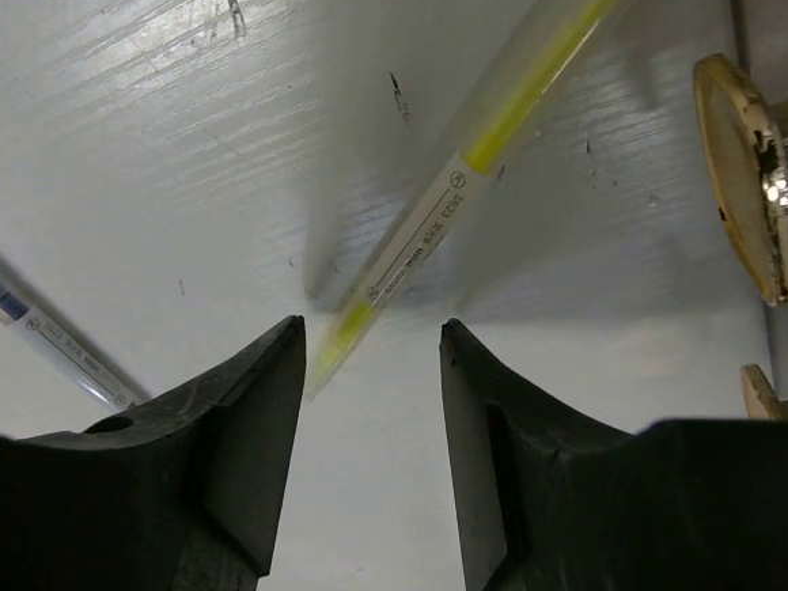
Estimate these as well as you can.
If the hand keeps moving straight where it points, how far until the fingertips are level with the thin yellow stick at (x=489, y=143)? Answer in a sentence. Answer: To be level with the thin yellow stick at (x=489, y=143), the gripper must still advance 1.3 centimeters.
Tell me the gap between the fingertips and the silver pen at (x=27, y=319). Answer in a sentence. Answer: The gap from the gripper tips to the silver pen at (x=27, y=319) is around 10.7 centimeters.
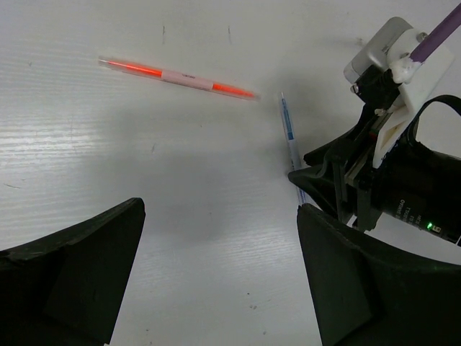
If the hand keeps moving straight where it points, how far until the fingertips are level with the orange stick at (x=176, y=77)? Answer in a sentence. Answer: To be level with the orange stick at (x=176, y=77), the gripper must still advance 14.8 centimeters.
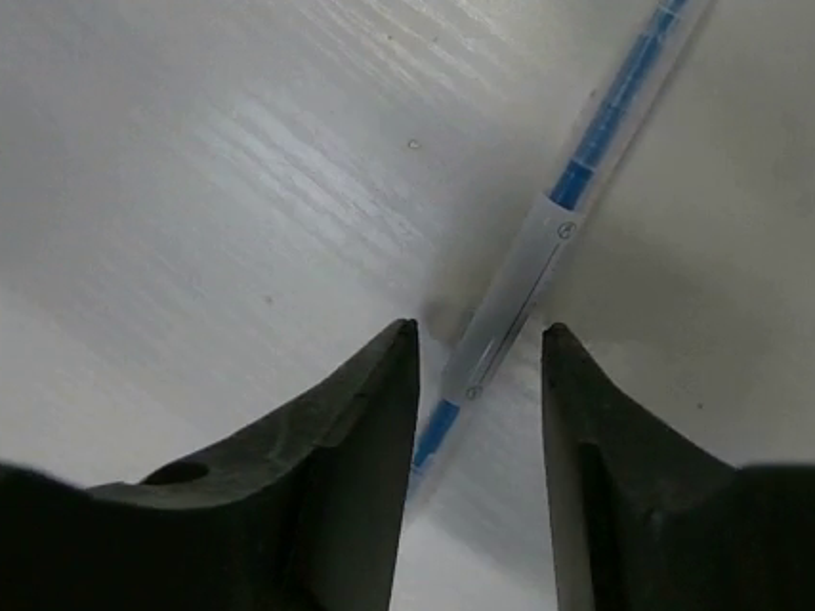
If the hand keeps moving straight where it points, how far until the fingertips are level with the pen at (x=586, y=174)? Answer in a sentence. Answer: To be level with the pen at (x=586, y=174), the gripper must still advance 1.6 centimeters.
